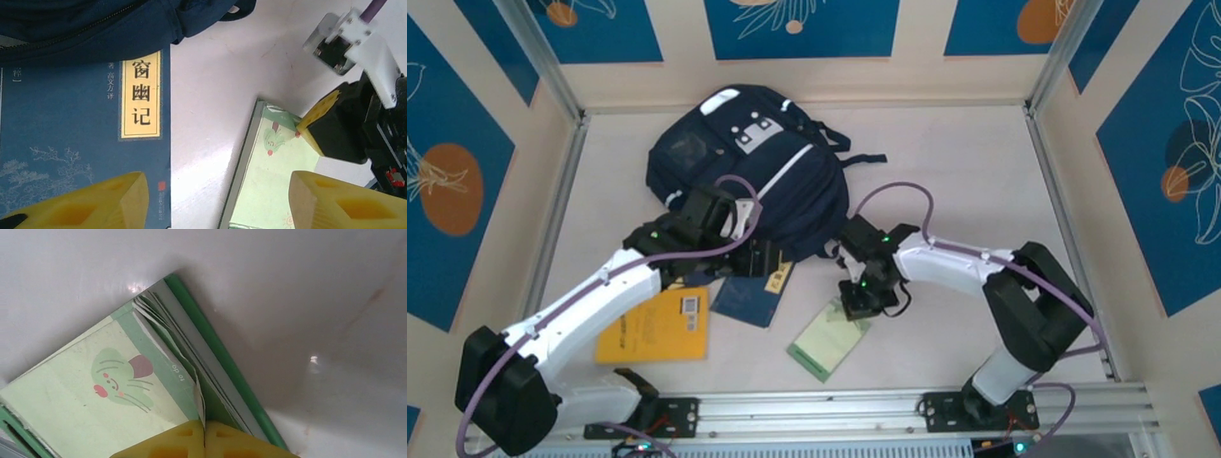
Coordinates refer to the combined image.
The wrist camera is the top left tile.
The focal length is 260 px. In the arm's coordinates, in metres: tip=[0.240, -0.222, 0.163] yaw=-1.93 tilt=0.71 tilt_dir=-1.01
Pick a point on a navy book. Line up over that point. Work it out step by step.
Navy book: pixel (73, 141)
Spot straight below the gripper: (142, 141)
Error right in the picture: about -0.049 m
Error up in the picture: about 0.003 m
Picture right, in the arm's axes = (cos(yaw), sin(yaw)) = (cos(-1.93), sin(-1.93)) = (-0.352, -0.936)
Picture up, in the arm's axes = (-sin(yaw), cos(yaw)) = (0.936, -0.352)
Move = error right * picture right + error up * picture up = -0.049 * (-0.352, -0.936) + 0.003 * (0.936, -0.352) = (0.020, 0.045) m
Goal = tip + move = (0.240, -0.222) + (0.020, 0.045) = (0.260, -0.177) m
Distance to move = sqrt(0.020^2 + 0.045^2) = 0.049 m
Lined up already (within 0.02 m)? 0.049 >= 0.02, so no
